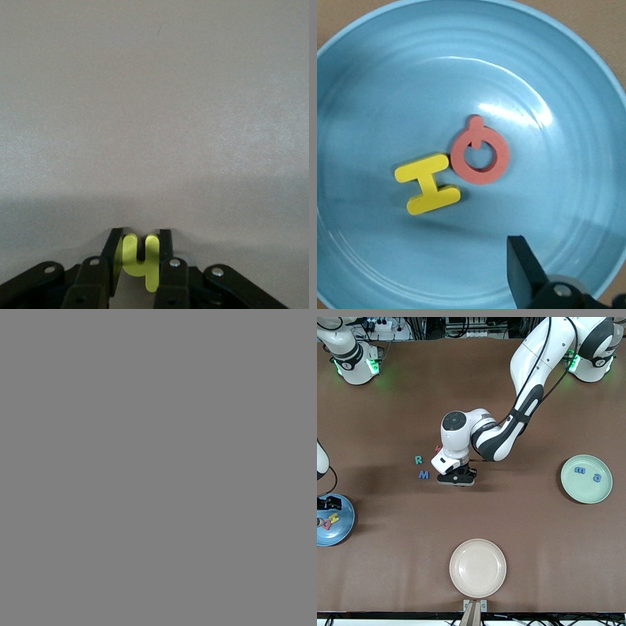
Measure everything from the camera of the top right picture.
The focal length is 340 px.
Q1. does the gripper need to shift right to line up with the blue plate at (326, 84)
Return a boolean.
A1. false

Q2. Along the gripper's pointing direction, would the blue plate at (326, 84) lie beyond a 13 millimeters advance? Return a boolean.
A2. true

